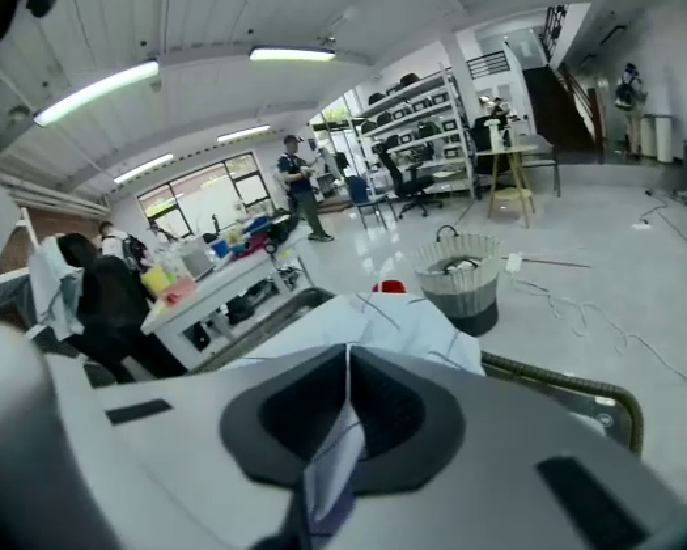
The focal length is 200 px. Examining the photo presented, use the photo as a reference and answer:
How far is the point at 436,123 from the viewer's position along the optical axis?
97.01 inches

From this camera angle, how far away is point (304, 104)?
380.8 centimetres

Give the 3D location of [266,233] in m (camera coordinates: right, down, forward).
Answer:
(-0.256, -0.134, 0.623)

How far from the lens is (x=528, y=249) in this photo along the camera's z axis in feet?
3.997

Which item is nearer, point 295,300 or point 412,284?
point 295,300

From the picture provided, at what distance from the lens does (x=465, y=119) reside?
2.254m

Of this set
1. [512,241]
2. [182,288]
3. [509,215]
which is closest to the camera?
[182,288]

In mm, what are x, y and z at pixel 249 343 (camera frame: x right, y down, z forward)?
(-213, 159, 422)

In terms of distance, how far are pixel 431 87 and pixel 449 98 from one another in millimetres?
505

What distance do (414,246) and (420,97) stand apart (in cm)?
262.4

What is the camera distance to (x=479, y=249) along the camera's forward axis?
91.8cm

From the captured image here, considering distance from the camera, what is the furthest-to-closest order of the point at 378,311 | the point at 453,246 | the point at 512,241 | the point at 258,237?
the point at 512,241, the point at 453,246, the point at 258,237, the point at 378,311

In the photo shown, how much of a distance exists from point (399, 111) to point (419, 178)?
1402mm

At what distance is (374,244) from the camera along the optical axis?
7.813ft

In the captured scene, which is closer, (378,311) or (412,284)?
(378,311)

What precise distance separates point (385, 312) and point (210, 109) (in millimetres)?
4454

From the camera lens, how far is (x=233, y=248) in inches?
23.68

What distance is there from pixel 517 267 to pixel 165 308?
1821mm

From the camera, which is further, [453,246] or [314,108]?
[314,108]

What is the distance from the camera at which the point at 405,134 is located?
2.858 m

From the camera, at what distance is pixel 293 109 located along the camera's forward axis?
3.704 m

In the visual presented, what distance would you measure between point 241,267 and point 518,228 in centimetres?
221.3

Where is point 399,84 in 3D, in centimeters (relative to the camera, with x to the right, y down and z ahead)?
(93.9, -315.0, 237.0)
